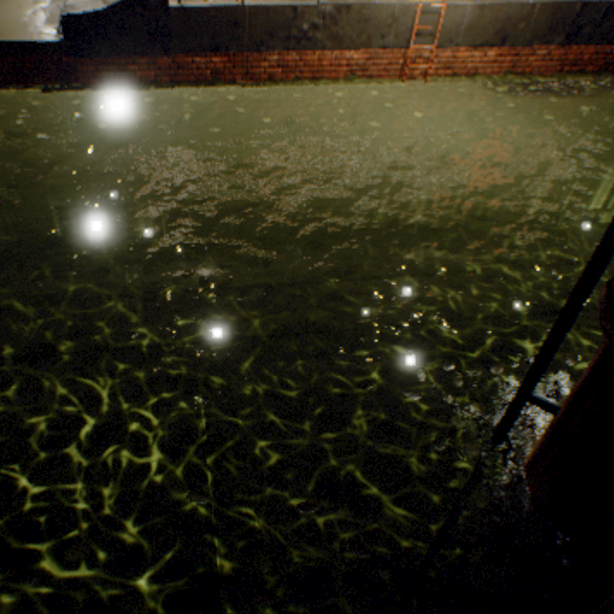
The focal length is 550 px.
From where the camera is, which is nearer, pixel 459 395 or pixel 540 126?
pixel 459 395

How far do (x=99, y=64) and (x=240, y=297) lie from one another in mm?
4862

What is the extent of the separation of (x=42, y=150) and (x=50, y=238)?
188 cm

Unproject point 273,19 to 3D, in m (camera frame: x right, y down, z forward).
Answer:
(-0.58, -4.66, 9.30)

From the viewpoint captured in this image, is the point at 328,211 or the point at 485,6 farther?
the point at 328,211

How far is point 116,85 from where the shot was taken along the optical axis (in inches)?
370

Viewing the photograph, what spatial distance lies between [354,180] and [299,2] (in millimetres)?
3488

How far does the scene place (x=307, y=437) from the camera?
368 inches

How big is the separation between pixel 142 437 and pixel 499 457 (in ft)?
19.4

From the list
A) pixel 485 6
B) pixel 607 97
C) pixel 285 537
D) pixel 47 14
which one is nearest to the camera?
pixel 285 537

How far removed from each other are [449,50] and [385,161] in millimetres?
2199

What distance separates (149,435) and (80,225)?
4851 mm

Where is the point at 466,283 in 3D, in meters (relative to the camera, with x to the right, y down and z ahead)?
(3.39, -0.47, 12.34)

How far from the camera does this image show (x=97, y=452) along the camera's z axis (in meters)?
8.66

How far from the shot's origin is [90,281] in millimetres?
10904

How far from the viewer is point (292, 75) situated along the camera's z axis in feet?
32.8

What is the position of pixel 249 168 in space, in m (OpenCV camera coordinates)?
(-1.17, -2.70, 10.98)

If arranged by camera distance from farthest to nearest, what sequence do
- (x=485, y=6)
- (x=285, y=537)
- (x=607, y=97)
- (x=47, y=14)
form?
(x=607, y=97) > (x=485, y=6) > (x=47, y=14) > (x=285, y=537)

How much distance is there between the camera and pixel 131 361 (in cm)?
1001

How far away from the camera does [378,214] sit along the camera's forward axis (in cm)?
1243

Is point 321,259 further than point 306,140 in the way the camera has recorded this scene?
Yes

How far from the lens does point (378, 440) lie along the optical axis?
9.45m

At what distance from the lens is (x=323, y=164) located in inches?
445
